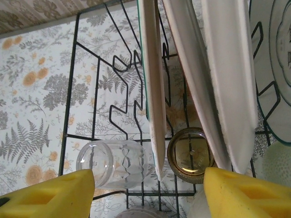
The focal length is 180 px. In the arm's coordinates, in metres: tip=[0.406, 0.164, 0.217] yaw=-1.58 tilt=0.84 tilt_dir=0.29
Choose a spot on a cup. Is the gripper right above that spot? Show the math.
Cup: at (191, 155)
Where the gripper would land: (177, 174)
Error right in the picture ≈ 0.007 m
Error up in the picture ≈ 0.028 m
Picture right, in the arm's axes = (cos(yaw), sin(yaw)) = (cos(-1.58), sin(-1.58)) = (-0.009, -1.000)
Picture up, in the arm's axes = (-sin(yaw), cos(yaw)) = (1.000, -0.009)
Move = error right × picture right + error up × picture up = 0.007 × (-0.009, -1.000) + 0.028 × (1.000, -0.009) = (0.028, -0.007) m
Goal = tip + move = (0.406, 0.164) + (0.028, -0.007) = (0.434, 0.157) m
Distance to move = √(0.028² + (-0.007)²) = 0.029 m
Lined up (within 0.02 m)? 0.029 ≥ 0.02, so no
